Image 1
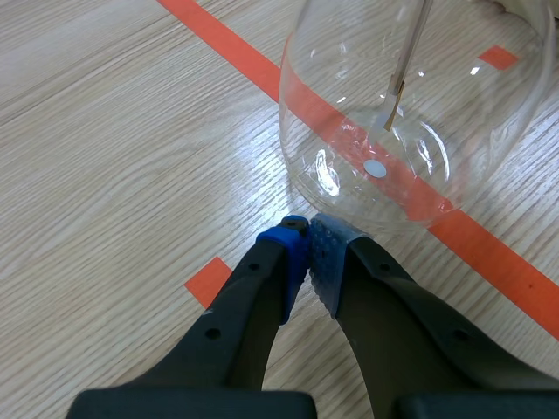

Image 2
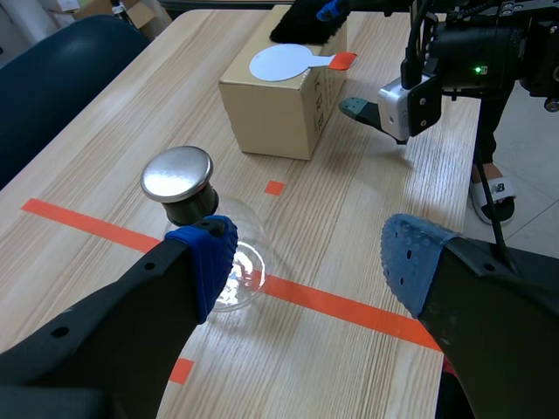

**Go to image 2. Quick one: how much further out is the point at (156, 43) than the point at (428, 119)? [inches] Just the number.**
14.8

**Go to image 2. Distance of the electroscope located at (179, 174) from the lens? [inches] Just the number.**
8.8

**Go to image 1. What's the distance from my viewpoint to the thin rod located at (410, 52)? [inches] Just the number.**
4.7

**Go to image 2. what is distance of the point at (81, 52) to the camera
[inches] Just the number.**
23.4

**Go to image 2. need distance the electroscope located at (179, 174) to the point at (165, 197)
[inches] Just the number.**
0.7

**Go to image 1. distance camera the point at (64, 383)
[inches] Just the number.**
5.5

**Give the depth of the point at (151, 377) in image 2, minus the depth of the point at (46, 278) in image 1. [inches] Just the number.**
-2.7

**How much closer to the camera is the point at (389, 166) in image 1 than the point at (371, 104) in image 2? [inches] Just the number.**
8.1

